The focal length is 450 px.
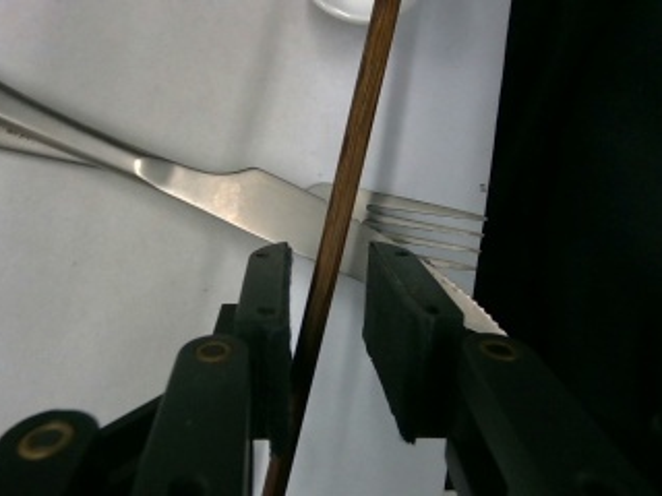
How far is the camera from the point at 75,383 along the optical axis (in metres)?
0.148

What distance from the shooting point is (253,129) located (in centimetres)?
15.9

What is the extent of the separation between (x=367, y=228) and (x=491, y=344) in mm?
76

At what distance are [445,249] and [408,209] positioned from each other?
19mm

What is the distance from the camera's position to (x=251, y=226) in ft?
0.465

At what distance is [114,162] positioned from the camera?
0.457 feet

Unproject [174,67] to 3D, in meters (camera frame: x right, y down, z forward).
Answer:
(-0.056, -0.065, 0.156)

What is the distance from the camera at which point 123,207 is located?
152 millimetres

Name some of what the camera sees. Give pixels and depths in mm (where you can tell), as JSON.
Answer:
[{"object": "chopstick", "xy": [350, 176]}, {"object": "steel knife", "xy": [195, 187], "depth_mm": 142}, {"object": "fork", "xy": [358, 205]}]

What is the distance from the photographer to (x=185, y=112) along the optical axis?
0.512 feet

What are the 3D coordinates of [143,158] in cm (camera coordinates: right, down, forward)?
(-6.1, -2.9, 14.1)

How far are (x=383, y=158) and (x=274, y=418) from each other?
0.367 feet

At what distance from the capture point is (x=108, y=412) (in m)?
0.149

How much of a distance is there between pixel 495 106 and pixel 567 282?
8.1cm

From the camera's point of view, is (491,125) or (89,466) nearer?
(89,466)

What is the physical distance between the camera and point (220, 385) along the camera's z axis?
2.37 inches

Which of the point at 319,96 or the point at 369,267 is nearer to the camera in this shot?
the point at 369,267

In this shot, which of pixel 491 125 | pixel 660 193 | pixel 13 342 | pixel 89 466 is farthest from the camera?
pixel 660 193
